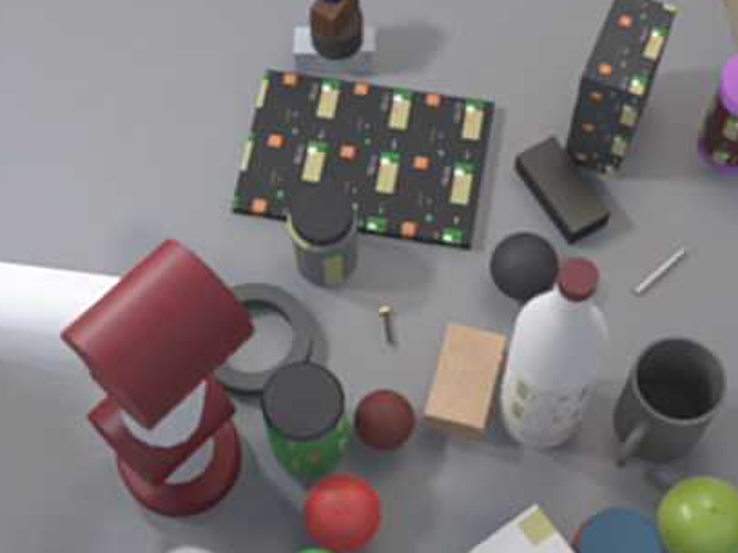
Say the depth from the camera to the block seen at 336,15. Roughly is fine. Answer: About 1.4 m
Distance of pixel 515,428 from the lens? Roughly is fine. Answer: About 1.3 m
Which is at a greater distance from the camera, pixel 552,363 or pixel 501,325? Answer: Pixel 501,325
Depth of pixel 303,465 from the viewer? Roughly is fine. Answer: About 1.3 m
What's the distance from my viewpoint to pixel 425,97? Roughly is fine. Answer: About 1.4 m
